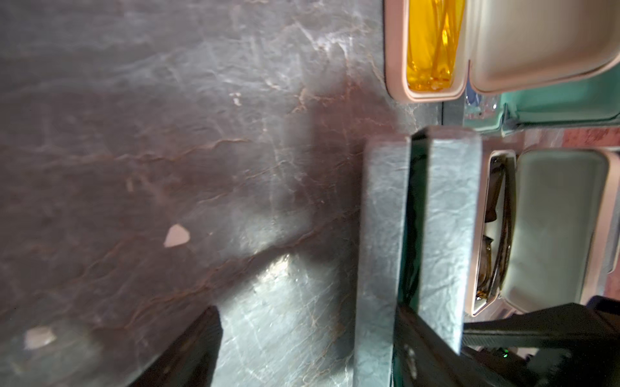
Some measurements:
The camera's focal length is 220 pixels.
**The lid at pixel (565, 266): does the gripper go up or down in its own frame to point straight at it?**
down

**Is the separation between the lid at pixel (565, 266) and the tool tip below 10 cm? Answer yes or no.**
no

